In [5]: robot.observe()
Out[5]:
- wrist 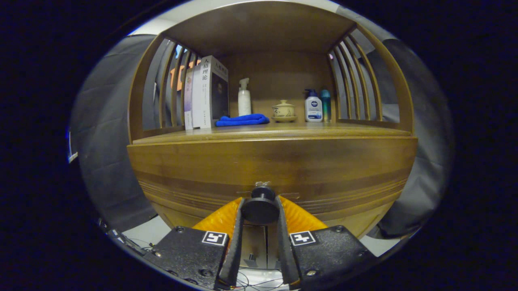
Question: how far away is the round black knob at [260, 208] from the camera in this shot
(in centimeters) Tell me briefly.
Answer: It's roughly 10.7 cm from the lens.

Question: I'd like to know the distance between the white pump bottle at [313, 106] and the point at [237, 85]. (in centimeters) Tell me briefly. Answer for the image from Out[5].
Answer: Around 30.0 cm, point to point.

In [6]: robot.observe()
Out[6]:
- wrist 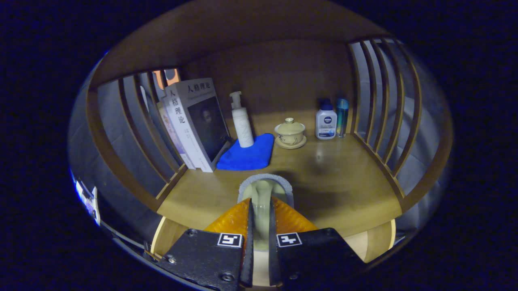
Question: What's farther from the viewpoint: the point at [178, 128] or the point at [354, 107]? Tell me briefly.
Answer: The point at [354, 107], it's more distant.

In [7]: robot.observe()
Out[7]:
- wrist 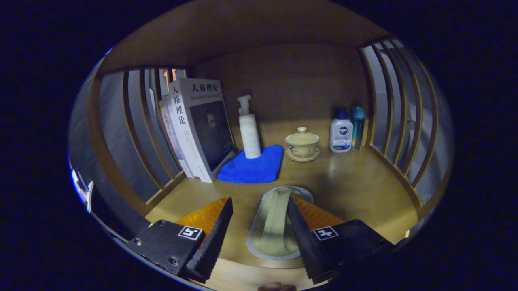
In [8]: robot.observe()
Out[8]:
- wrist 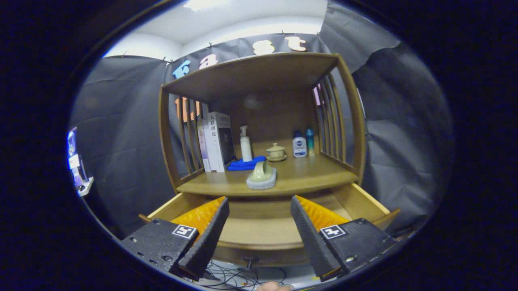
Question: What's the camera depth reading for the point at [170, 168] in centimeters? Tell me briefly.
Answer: It's 32.4 cm away.

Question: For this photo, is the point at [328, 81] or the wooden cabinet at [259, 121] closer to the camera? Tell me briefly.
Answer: The nearer one is the point at [328, 81].

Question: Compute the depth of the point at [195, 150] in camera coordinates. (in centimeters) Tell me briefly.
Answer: Depth: 50.6 cm.

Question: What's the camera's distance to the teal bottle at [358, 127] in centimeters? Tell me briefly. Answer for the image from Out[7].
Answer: It's about 28.3 cm away.

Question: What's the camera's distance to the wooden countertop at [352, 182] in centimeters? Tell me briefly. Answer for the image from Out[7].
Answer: Close to 20.3 cm.

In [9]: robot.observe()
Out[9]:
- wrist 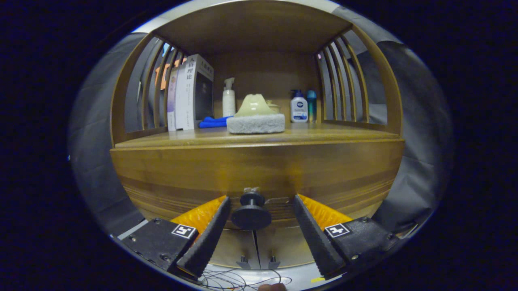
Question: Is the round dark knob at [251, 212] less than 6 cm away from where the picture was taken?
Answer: No

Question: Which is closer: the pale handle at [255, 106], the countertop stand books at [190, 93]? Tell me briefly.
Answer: The pale handle sits closer.

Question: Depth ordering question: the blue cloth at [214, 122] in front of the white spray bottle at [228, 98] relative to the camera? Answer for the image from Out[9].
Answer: Yes

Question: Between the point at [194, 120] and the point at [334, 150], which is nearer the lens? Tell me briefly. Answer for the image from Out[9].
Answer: It's the point at [334, 150].

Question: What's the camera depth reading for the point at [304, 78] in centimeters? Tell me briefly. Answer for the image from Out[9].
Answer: About 42.8 cm from the camera.

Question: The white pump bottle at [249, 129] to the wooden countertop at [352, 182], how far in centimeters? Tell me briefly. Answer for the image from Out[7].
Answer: roughly 27.2 cm

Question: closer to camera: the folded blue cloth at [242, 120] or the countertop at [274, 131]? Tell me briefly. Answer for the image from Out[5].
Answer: The nearer one is the countertop.

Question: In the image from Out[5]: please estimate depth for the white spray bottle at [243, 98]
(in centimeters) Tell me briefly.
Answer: Maybe 41.3 cm.

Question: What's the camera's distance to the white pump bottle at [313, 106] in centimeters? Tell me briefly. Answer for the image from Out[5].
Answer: Its depth is about 41.4 cm.

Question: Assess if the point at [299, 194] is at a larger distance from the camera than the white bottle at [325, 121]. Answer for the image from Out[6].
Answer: No

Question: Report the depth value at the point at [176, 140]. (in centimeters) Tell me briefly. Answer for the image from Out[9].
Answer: Roughly 12.3 cm from the viewpoint.

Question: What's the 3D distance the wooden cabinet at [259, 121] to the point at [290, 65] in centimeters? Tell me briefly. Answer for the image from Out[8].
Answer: 35.3 cm or so.

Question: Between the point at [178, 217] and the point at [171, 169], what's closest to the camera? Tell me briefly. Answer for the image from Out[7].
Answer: The point at [178, 217] is closer.

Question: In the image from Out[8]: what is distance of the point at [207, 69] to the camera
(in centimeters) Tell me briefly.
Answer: Maybe 28.4 cm.

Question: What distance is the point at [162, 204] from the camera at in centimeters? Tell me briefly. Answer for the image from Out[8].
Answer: The camera is 83.2 cm from the point at [162, 204].

